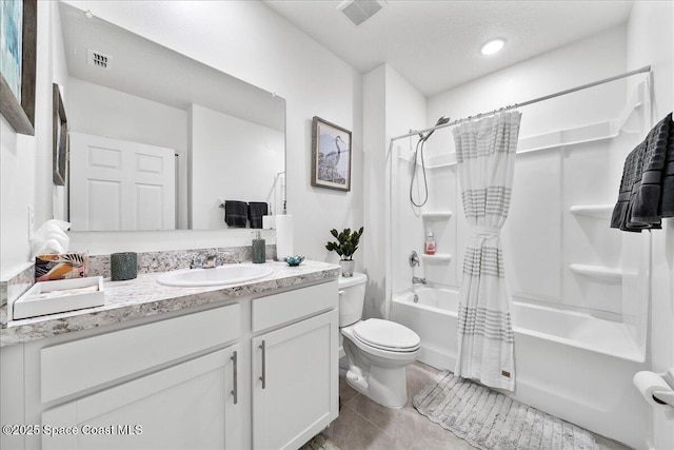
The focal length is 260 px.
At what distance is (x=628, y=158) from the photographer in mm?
1348

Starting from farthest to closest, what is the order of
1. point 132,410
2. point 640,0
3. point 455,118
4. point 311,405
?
1. point 455,118
2. point 640,0
3. point 311,405
4. point 132,410

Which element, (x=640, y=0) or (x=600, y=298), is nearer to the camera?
(x=640, y=0)

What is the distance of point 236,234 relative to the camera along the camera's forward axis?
1570 millimetres

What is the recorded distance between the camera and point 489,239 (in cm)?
178

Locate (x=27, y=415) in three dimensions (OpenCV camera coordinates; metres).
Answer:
(-0.76, 0.47, 0.63)

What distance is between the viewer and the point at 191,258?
137 cm

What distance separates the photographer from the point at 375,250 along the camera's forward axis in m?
2.32

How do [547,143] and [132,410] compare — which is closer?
[132,410]

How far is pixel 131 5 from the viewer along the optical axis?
1210 mm

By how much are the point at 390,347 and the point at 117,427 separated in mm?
1246

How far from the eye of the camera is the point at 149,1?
4.13 feet

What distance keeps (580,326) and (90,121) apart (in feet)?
10.7

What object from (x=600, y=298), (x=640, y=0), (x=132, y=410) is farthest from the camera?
(x=600, y=298)

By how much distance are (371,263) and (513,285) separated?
1.28m

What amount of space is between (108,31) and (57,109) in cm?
43

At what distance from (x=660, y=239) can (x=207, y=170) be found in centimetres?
225

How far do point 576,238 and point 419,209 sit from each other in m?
1.25

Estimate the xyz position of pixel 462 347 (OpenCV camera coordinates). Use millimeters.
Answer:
(881, 856, 1812)

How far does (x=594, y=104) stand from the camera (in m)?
2.01

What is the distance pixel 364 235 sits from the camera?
94.3 inches

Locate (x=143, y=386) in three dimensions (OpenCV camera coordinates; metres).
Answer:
(-0.58, 0.49, 0.78)
